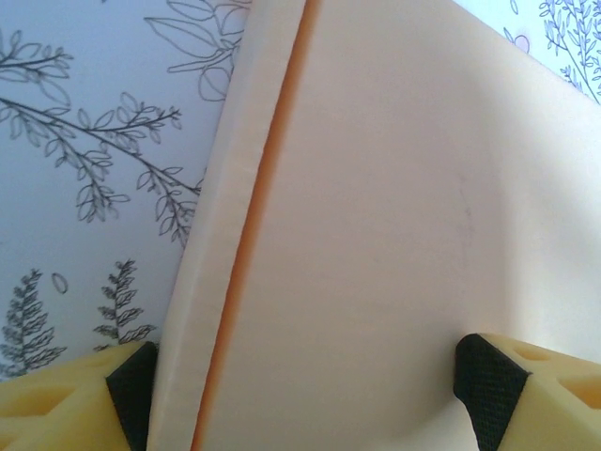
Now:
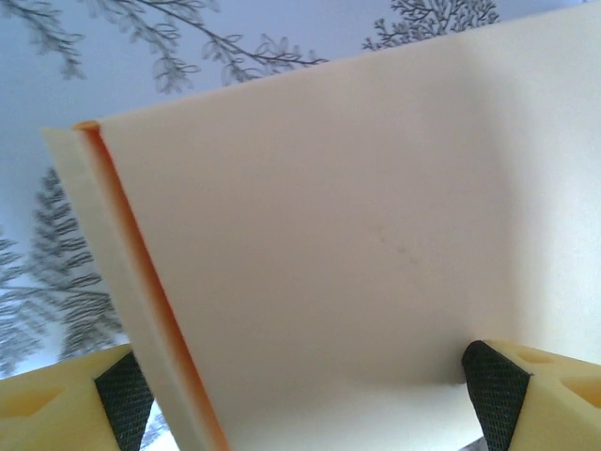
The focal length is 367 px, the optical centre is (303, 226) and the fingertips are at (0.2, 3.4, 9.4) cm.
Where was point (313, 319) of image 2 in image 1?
out of view
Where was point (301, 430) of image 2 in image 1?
out of view
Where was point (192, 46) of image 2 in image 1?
[125, 175]
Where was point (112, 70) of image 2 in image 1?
[27, 195]
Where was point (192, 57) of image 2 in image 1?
[124, 187]
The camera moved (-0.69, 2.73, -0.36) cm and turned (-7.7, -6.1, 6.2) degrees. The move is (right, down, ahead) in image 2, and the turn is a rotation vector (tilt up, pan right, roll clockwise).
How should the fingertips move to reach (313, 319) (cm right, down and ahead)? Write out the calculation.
In image 1: out of view, so can't triangulate
Estimated depth ≈ 7.4 cm
Right of the camera = (x − centre x) × depth ÷ focal length = (313 − 303) × 7.4 ÷ 367 = 0.2 cm
Down from the camera = (y − centre y) × depth ÷ focal length = (319 − 226) × 7.4 ÷ 367 = 1.9 cm
Offset = (right, down, depth) − fingertips = (0.2, 1.9, 7.4) − (0.2, 3.4, 9.4) = (0.0, -1.5, -2.0) cm
Is that point where the fingertips would close? no
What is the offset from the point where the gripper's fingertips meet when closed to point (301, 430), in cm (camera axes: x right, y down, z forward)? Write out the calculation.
In image 1: out of view, so can't triangulate
Estimated depth ≈ 7.7 cm
Right of the camera = (x − centre x) × depth ÷ focal length = (301 − 303) × 7.7 ÷ 367 = 0.0 cm
Down from the camera = (y − centre y) × depth ÷ focal length = (430 − 226) × 7.7 ÷ 367 = 4.3 cm
Offset = (right, down, depth) − fingertips = (0.0, 4.3, 7.7) − (0.2, 3.4, 9.4) = (-0.2, 0.9, -1.7) cm
Is that point where the fingertips would close? yes
